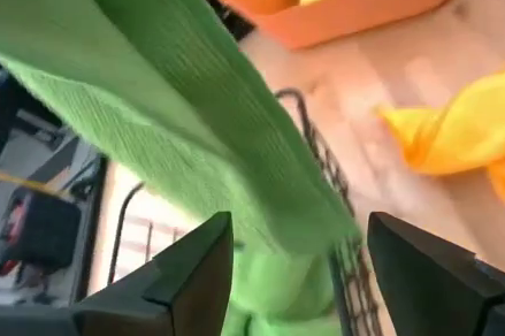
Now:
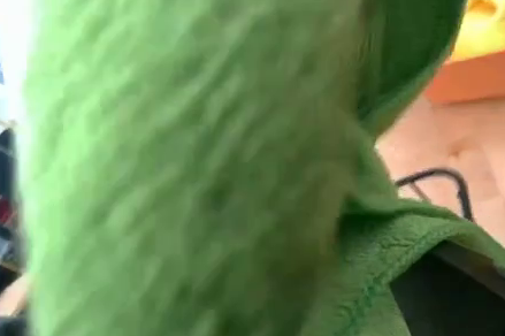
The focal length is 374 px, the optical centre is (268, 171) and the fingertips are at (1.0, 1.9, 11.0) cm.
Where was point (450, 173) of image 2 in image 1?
[294, 92]
